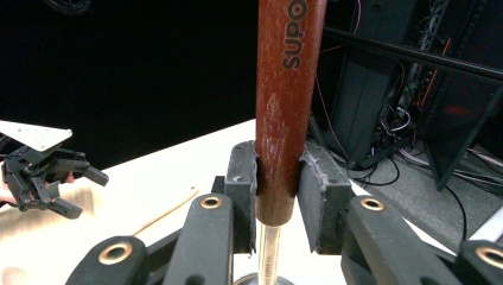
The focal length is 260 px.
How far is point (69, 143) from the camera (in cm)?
103.8
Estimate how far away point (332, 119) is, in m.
1.54
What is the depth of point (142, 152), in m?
1.24
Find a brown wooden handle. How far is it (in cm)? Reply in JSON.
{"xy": [291, 18], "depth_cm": 6.4}
